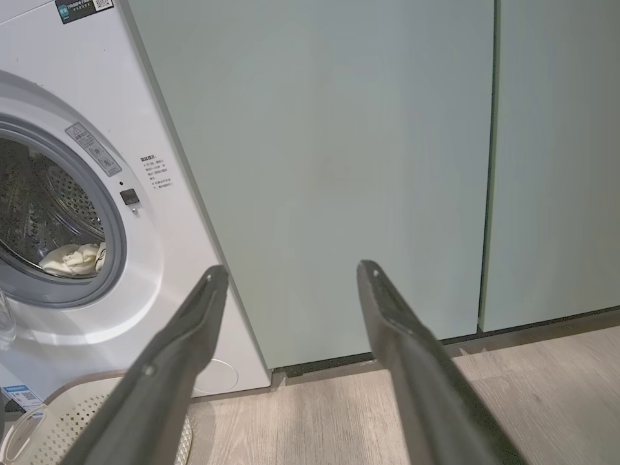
- the spot at pixel column 270, row 98 or the spot at pixel column 606, row 385 nearer to camera
Format: JSON
- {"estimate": "spot at pixel column 270, row 98"}
- Estimate the camera's range to the spot at pixel column 475, row 124. [m] A rough figure will do. Format: JSON
- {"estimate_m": 0.43}
- distance camera the spot at pixel column 565, row 416
[m] A rough figure will do. Format: JSON
- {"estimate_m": 0.53}
